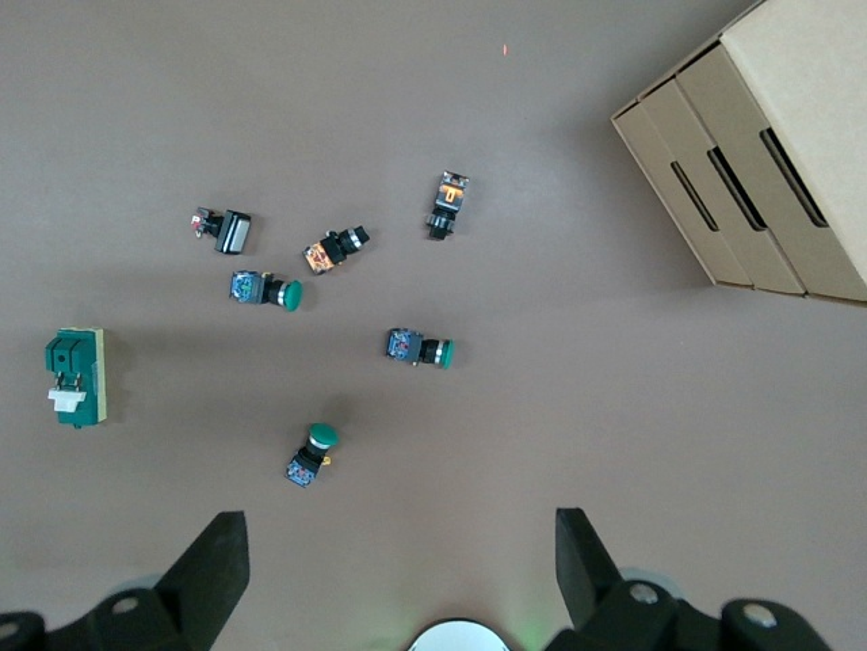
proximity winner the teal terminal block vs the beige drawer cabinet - The beige drawer cabinet
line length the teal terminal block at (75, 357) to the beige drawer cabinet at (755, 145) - 74 centimeters
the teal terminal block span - 12 centimeters
